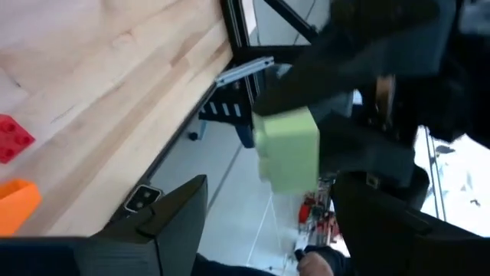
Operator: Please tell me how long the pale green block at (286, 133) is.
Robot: ~3.4 cm.
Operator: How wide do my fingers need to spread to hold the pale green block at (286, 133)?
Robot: ~2.3 cm.
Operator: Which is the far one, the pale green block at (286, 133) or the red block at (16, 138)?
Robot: The red block.
